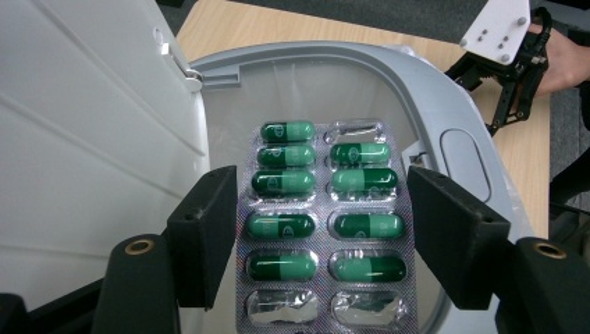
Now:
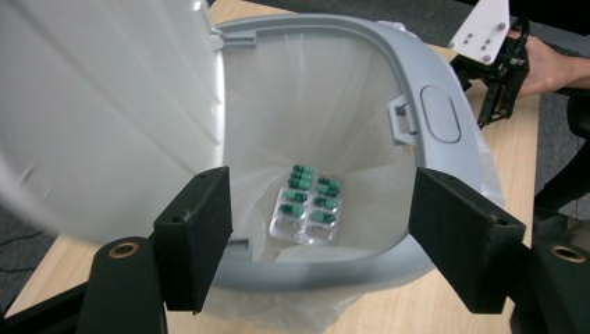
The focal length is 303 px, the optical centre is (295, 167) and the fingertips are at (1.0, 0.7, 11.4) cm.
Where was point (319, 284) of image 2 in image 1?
out of view
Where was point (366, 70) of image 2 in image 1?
[371, 99]
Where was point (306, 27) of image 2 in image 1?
[298, 57]
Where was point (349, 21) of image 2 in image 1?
[349, 49]
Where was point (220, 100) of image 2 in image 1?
[203, 152]
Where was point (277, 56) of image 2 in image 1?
[266, 89]
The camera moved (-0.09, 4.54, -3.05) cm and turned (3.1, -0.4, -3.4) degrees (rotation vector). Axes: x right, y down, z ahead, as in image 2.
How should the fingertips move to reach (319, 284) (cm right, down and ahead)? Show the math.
Match in image 1: out of view, so can't triangulate
Depth by eye ~ 15.0 cm
Right of the camera = (x - centre x) * depth / focal length = (319 - 295) * 15.0 / 303 = 1.2 cm
Down from the camera = (y - centre y) * depth / focal length = (284 - 167) * 15.0 / 303 = 5.8 cm
From the fingertips = (right, down, depth) - fingertips = (1.2, 5.8, 15.0) - (1.0, 0.7, 11.4) = (0.2, 5.1, 3.6) cm
Would closing now pinch that exact spot? no
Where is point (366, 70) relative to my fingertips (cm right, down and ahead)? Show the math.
Match in image 1: (371, 99)
Lens distortion: small
Without the rotation = (371, 99) rotated by (-3.1, 0.4, 3.4) degrees = (376, 121)
Disparity in y = 121 - 70 = 51 px
Pixels from centre = 121 - 167 = -46 px
Depth = (focal length * move down - pixels from centre * move ahead) / disparity = (303 * 4.54 - (-46) * (-3.05)) / 51 = (1375.62 - 140.3) / 51 = 1235.32 / 51 = 24.2 cm
Right of the camera = (x - centre x) * depth / focal length = (366 - 295) * 24.2 / 303 = 5.7 cm
Down from the camera = (y - centre y) * depth / focal length = (70 - 167) * 24.2 / 303 = -7.7 cm
From the fingertips = (right, down, depth) - fingertips = (5.7, -7.7, 24.2) - (1.0, 0.7, 11.4) = (4.7, -8.4, 12.8) cm
Would closing now pinch that exact spot? no
